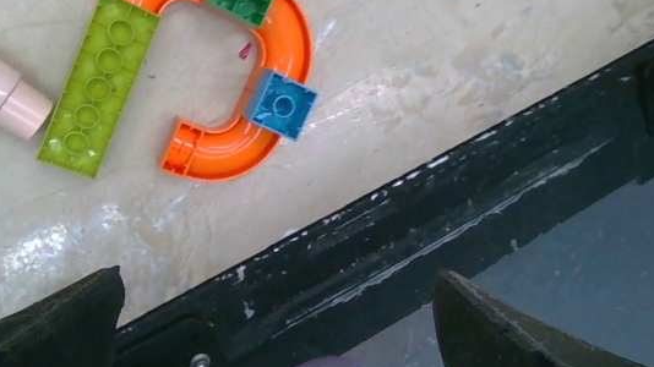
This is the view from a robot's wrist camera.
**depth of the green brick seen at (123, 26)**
The camera is separated from the green brick seen at (123, 26) by 10.7 in.

